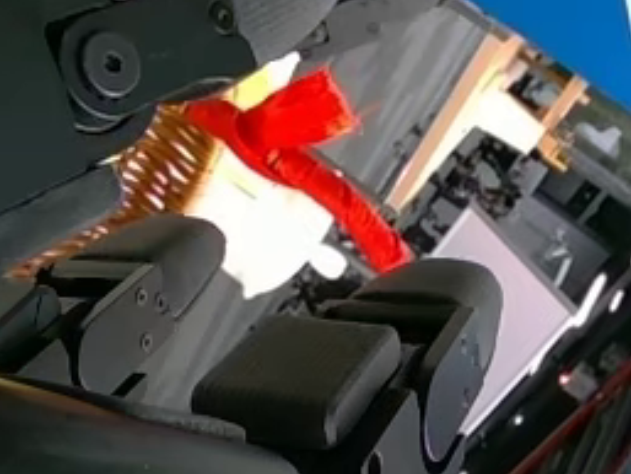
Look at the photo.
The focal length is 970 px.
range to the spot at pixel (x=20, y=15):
3.1 inches.
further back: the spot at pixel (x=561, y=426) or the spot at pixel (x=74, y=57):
The spot at pixel (x=561, y=426).
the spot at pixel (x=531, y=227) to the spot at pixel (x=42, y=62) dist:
228.1 inches.
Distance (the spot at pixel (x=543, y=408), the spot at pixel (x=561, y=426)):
15.8 inches.
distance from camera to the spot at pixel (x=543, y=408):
223.6 inches.
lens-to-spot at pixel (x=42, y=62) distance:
3.2 inches.
